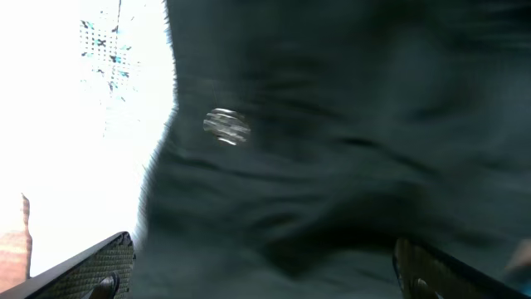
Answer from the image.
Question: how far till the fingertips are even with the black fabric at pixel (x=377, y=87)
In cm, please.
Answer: 7.2 cm more.

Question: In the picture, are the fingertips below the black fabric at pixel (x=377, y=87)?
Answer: Yes.

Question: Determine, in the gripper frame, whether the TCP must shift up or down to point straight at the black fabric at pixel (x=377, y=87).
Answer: It's up.

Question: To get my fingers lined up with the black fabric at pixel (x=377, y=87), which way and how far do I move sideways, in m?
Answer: 0.060 m to the right, approximately.

